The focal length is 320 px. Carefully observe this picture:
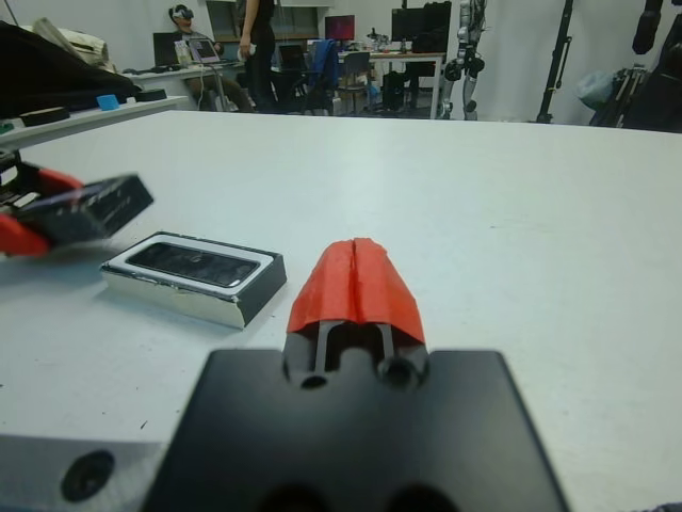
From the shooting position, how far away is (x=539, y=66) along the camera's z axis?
6.456ft

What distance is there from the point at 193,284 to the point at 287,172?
0.255 meters

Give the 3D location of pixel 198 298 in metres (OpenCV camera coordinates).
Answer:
(-0.085, 0.012, 0.177)

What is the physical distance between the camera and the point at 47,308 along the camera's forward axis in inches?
7.80

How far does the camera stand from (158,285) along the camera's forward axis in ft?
0.604

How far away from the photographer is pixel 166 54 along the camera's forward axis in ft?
7.110

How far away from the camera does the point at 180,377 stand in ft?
0.506

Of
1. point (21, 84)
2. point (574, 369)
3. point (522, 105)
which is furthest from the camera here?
point (522, 105)

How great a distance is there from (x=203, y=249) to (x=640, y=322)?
264 millimetres

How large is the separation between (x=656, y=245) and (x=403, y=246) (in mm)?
185

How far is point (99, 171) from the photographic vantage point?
42.3cm

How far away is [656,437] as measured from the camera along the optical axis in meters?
0.121

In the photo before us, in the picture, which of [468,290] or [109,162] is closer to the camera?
[468,290]

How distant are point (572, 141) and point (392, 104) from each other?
8.072ft

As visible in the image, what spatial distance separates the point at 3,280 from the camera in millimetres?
226

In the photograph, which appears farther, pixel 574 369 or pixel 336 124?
pixel 336 124

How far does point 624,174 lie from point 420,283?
31.0 cm

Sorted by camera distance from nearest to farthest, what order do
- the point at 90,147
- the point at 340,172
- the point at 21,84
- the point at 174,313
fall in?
the point at 174,313
the point at 340,172
the point at 90,147
the point at 21,84

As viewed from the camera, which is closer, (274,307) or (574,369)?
(574,369)

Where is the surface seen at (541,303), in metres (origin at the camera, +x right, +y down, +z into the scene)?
(0.112, 0.016, 0.186)

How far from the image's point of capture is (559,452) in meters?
0.119

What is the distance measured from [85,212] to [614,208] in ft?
1.358

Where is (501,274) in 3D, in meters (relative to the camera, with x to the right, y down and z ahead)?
(0.099, -0.001, 0.210)
